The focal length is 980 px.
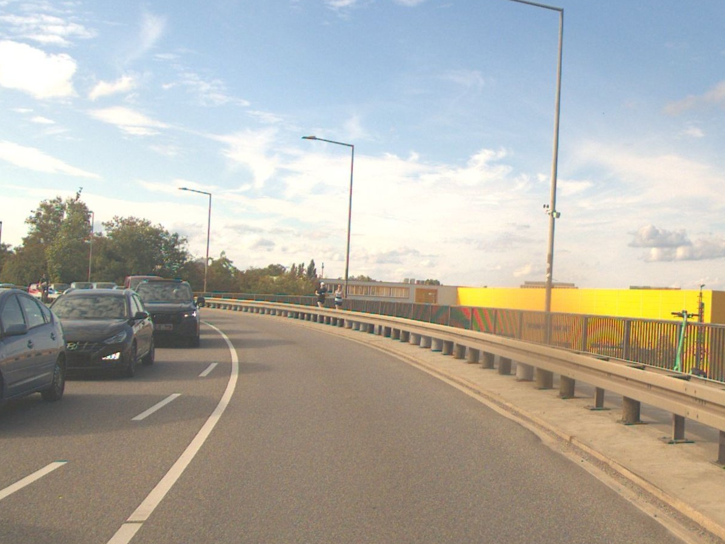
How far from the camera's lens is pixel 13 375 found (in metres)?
11.7

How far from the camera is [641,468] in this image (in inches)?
313

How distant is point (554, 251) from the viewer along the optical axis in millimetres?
24791

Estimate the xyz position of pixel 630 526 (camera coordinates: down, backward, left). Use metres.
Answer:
(1.60, -6.33, -1.77)

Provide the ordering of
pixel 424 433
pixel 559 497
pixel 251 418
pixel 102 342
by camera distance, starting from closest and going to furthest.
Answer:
pixel 559 497
pixel 424 433
pixel 251 418
pixel 102 342

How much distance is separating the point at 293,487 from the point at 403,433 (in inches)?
118

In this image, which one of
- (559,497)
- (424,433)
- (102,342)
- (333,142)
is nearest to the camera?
(559,497)

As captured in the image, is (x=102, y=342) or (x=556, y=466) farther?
(x=102, y=342)

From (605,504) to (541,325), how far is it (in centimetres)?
1773

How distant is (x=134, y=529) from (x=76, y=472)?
2.17 metres

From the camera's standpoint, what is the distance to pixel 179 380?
55.0ft

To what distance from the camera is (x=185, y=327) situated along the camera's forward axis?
1012 inches

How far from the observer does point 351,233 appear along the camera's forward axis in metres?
50.4

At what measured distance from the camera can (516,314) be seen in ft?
87.1

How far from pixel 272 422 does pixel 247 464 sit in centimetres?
267

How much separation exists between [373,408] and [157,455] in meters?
4.19

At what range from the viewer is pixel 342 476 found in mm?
8044

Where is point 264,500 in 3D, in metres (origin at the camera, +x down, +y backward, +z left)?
(1.58, -7.16, 0.71)

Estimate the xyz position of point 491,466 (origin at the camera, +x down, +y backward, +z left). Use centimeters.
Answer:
(164, -857, -114)

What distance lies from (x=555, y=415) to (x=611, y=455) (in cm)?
280

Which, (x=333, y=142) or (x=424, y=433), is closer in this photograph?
(x=424, y=433)

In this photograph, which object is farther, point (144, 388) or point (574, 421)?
point (144, 388)

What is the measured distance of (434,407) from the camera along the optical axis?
12.9 m
